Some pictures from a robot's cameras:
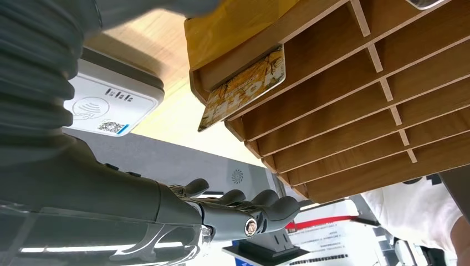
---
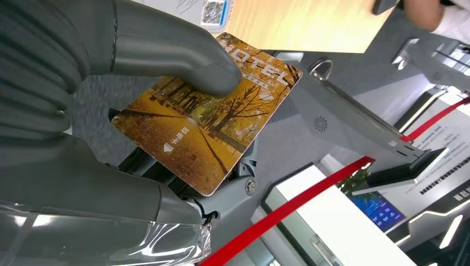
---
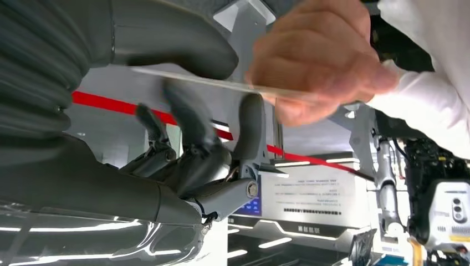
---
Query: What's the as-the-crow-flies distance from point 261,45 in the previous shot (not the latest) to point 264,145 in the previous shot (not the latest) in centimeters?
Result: 218.9
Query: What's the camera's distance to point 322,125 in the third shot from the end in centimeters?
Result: 18.2
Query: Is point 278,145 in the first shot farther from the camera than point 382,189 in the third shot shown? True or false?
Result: False.
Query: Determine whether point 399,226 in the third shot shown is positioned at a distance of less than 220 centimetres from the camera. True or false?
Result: True.
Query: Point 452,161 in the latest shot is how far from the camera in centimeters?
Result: 142.3
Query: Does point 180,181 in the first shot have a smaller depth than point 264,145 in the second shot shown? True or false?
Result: False.
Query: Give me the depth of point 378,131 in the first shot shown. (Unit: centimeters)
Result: 18.2
